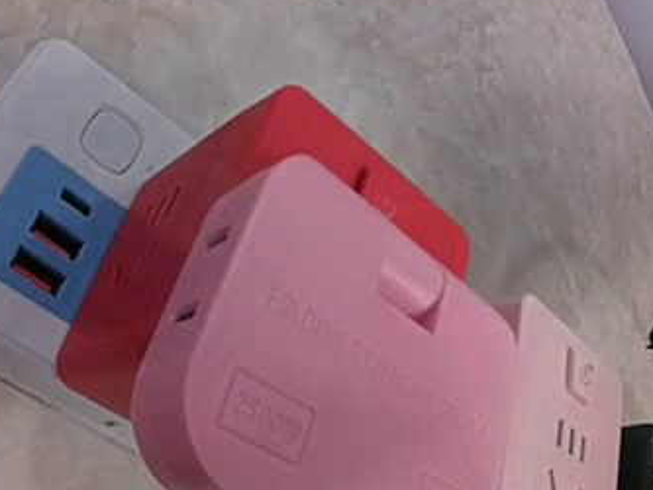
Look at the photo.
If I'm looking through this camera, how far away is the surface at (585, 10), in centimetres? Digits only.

55.6

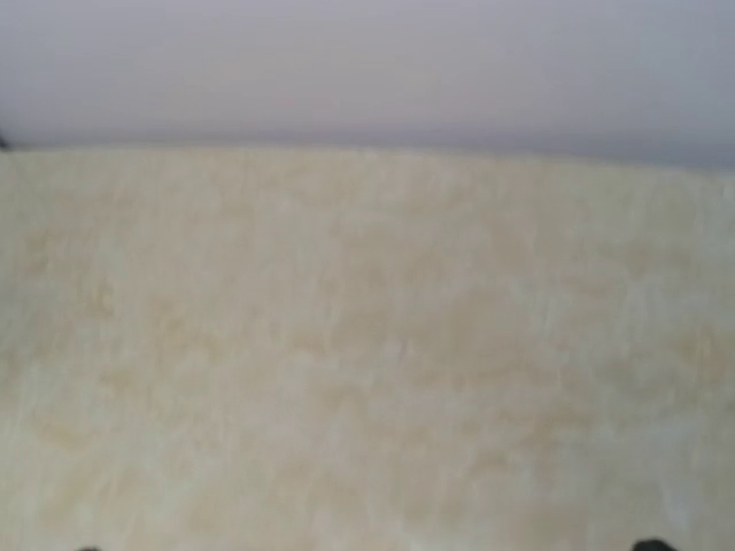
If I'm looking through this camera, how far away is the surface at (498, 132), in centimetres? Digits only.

47.2

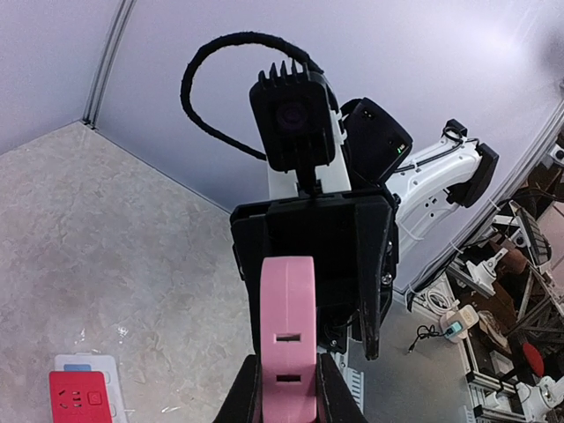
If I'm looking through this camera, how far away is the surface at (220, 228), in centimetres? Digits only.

66.3

